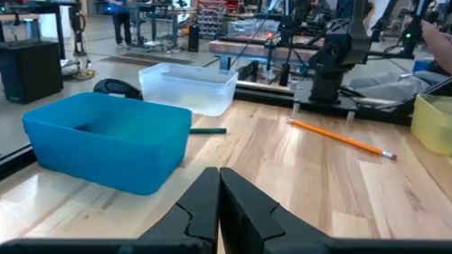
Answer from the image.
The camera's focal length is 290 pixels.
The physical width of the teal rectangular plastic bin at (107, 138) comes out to 7.7 inches.
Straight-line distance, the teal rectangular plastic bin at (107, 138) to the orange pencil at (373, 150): 15.8 inches.
